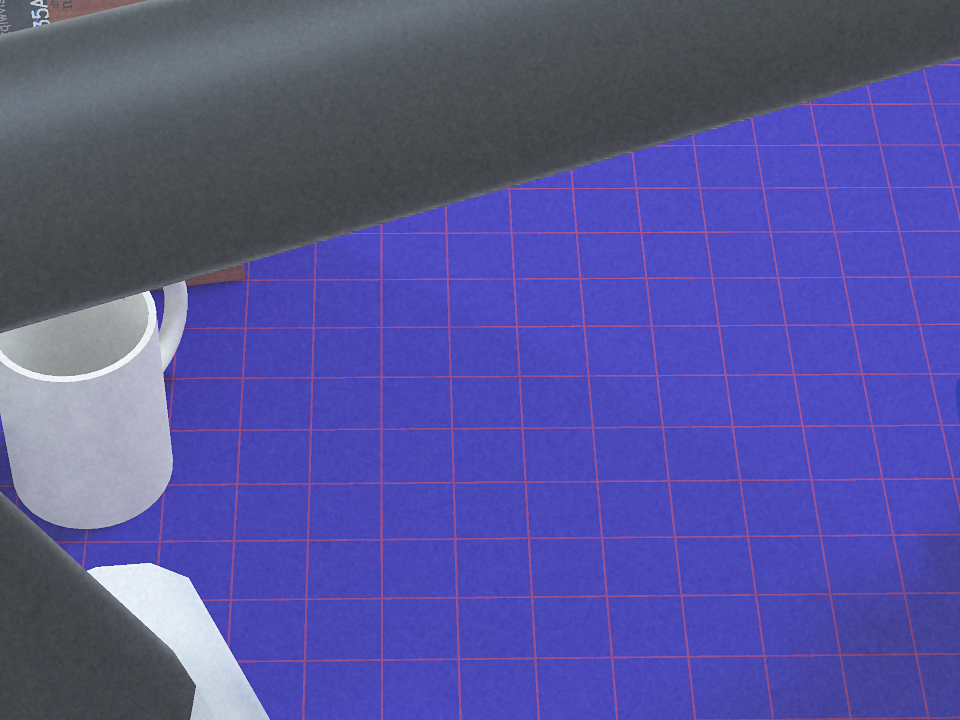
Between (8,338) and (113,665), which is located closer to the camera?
(113,665)

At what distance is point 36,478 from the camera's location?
38.25 inches

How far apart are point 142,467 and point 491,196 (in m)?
0.249

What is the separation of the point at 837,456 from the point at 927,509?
4.6 centimetres

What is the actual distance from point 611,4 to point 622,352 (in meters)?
0.470

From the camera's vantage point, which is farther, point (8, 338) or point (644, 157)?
point (644, 157)

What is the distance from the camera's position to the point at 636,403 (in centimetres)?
104.4

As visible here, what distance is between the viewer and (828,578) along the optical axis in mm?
979

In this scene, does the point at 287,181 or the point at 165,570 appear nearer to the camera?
the point at 287,181

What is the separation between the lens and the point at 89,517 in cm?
98.3

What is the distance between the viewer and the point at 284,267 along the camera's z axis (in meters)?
1.098

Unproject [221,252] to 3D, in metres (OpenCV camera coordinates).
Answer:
(-0.064, -0.027, 0.582)

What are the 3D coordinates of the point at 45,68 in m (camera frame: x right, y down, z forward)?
(-0.103, -0.069, 0.555)

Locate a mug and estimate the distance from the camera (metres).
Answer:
(94, 419), 0.940 metres

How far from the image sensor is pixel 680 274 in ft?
3.613

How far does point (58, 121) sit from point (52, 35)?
0.028 m

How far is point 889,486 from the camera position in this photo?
3.329 feet

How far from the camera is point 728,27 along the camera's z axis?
620 millimetres
